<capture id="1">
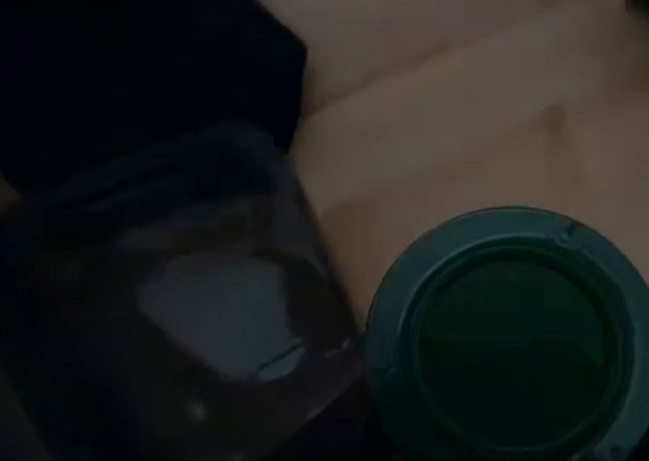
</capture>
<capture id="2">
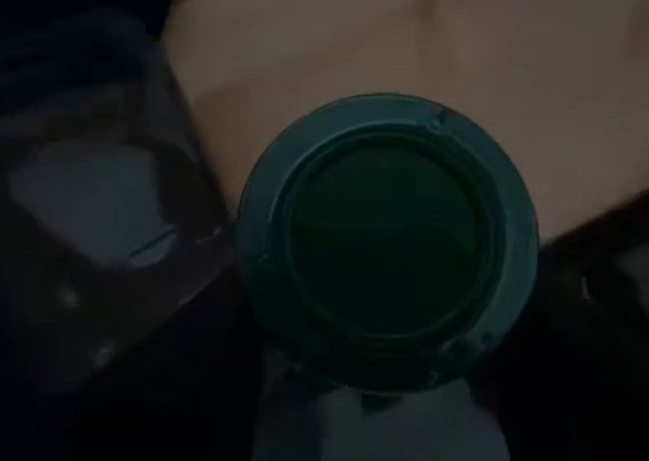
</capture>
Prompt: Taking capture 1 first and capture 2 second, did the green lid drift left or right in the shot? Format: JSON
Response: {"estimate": "left"}

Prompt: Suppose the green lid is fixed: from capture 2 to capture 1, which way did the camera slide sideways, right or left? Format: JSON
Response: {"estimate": "left"}

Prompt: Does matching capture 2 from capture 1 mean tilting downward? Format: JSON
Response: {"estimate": "yes"}

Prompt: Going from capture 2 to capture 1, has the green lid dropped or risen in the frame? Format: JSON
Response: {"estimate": "dropped"}

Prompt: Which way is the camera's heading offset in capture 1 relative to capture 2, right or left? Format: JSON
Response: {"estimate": "left"}

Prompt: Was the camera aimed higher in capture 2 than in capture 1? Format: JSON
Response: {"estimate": "no"}

